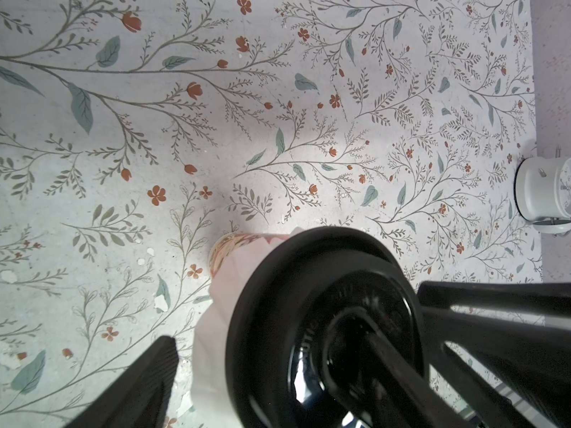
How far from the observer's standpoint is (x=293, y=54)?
0.854 feet

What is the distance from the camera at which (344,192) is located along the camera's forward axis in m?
0.29

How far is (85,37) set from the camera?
7.39 inches

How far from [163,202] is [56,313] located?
0.12 m

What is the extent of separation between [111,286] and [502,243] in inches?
21.98

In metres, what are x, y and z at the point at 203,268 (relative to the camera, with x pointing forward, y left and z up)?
(0.231, 0.082, -0.050)

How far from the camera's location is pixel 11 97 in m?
0.17

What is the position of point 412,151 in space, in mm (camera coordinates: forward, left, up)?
(333, -171, 79)

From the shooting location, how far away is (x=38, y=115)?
0.18 metres

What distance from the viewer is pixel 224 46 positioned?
231 mm

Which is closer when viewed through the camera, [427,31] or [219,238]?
[219,238]

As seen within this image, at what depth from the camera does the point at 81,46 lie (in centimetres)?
18.7

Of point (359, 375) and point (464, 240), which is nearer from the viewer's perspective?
point (359, 375)

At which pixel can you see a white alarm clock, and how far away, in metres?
[551, 193], 0.406 metres

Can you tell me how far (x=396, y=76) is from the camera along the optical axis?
318mm

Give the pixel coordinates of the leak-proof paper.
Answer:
(213,325)

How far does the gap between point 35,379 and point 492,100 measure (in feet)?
2.12

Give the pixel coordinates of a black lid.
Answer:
(299, 277)

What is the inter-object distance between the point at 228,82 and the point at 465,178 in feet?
1.21

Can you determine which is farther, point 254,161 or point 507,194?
point 507,194
